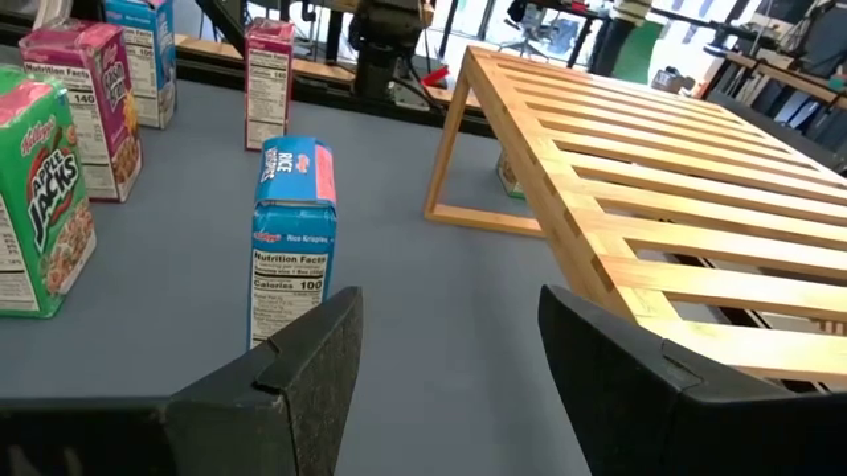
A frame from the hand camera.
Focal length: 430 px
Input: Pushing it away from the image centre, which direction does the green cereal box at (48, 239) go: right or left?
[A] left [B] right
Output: A
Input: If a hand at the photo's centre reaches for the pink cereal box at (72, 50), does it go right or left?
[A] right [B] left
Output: B
